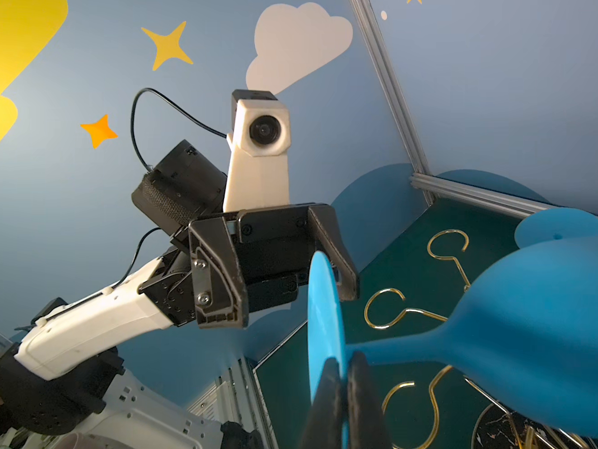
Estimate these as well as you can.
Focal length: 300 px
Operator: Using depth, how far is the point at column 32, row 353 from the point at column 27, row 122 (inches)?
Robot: 16.9 in
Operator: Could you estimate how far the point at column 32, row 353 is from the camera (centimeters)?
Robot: 38.7 cm
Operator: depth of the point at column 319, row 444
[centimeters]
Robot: 6.6 cm
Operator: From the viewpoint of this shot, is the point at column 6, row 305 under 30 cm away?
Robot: nope
